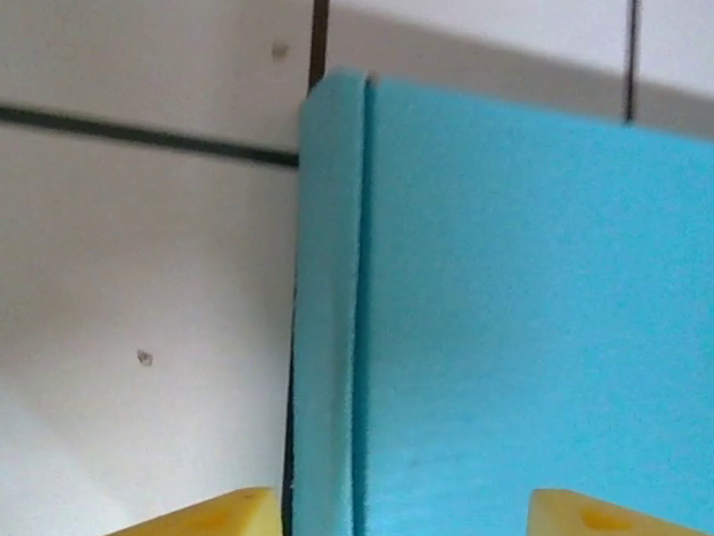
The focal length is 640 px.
> I'd like the distance from the camera to the paper box at x=606, y=349.
147 mm
> I'd like the distance from the camera to point x=120, y=346.
128 mm
> I'd like the distance from the camera to point x=508, y=110.
134 mm
